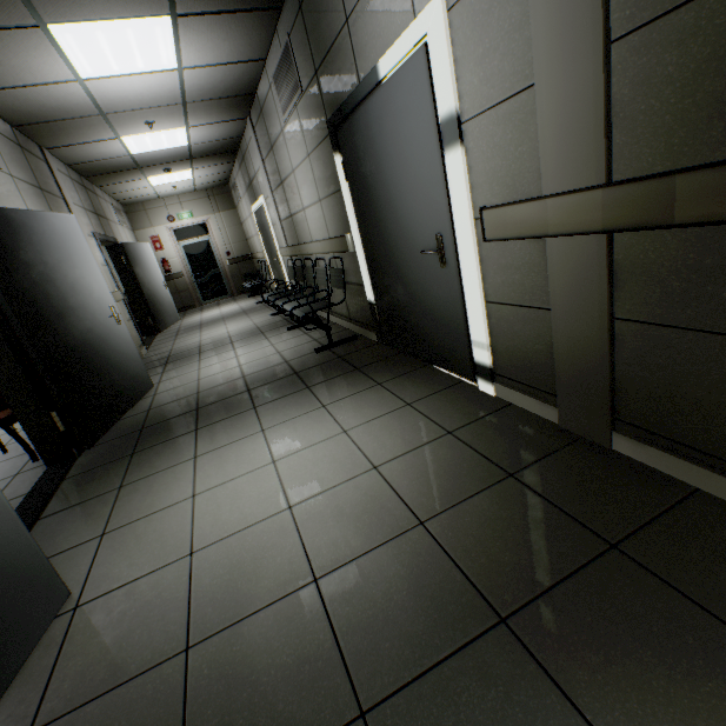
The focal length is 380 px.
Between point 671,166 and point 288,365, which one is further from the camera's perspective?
point 288,365

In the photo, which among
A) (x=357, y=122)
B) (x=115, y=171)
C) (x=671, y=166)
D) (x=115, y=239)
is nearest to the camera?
(x=671, y=166)

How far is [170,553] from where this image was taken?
6.08 feet

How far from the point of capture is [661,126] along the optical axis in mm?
1220

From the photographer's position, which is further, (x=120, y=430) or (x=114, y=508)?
(x=120, y=430)

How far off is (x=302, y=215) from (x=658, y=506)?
5.04 metres

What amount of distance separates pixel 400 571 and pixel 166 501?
156cm

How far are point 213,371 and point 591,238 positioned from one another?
4.26m

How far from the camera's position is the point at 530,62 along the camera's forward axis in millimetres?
1541

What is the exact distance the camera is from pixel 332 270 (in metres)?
4.66

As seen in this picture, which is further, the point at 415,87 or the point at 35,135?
the point at 35,135

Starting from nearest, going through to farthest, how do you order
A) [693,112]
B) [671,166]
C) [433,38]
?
[693,112] < [671,166] < [433,38]

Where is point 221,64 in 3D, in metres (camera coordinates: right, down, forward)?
(-1.62, -3.43, 4.26)

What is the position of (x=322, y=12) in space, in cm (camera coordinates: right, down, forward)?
(-31, -272, 289)

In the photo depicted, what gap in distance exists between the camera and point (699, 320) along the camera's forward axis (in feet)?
4.33

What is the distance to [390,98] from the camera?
2.44 metres

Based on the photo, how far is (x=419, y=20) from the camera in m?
1.97

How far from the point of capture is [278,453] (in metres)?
2.49

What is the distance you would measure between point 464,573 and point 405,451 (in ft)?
2.76

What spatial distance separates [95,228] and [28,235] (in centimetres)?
416

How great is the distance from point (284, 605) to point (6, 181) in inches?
193

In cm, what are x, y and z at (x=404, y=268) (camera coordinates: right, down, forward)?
(33, -77, 306)

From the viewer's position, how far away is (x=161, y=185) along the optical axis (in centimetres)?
933
